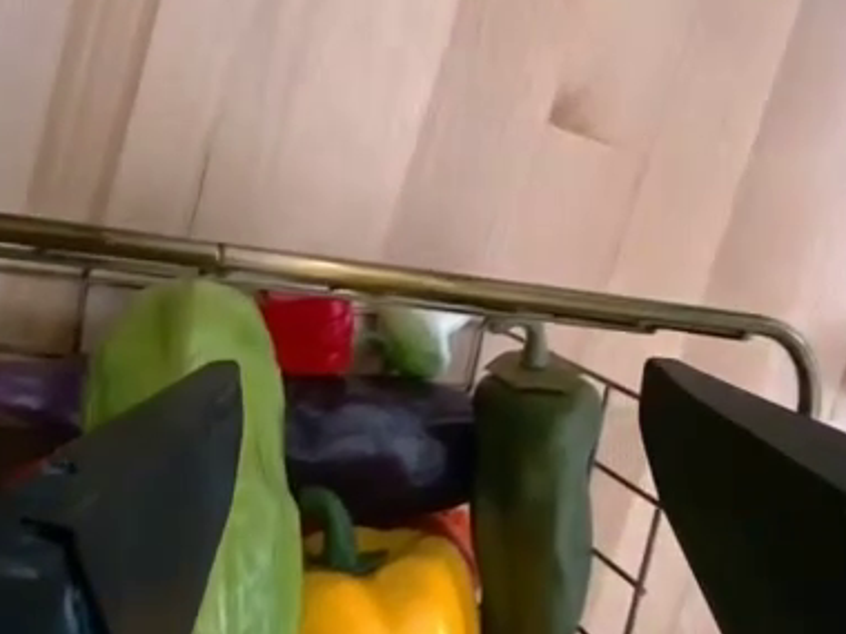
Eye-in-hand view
If the image were flipped so that up becomes down, which side of the purple eggplant would the dark green pepper at 530,503 be on, right or left? Right.
Pushing the dark green pepper at 530,503 over toward the yellow pepper at 377,603: right or left, camera view? Left.
Reading the image line by line, starting at the top like a page of text, which of the purple eggplant or the yellow pepper at 377,603 comes earlier? The purple eggplant.
